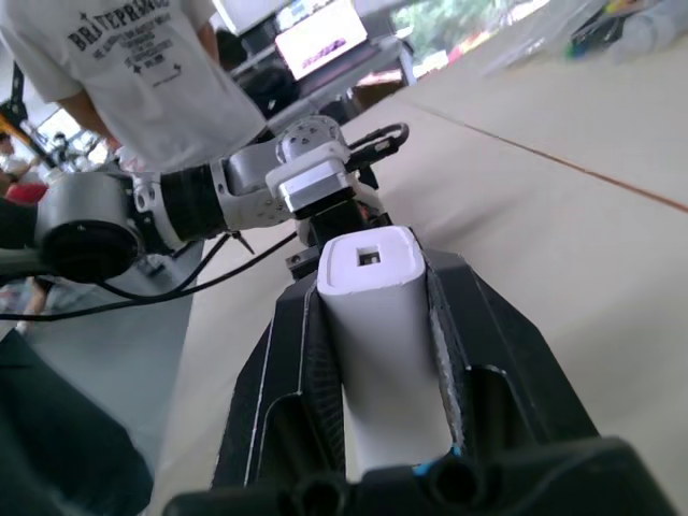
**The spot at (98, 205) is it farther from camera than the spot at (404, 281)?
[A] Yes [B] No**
A

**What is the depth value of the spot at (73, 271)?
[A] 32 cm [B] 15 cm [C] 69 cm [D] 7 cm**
A

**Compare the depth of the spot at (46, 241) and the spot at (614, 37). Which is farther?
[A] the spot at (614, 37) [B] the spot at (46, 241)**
A

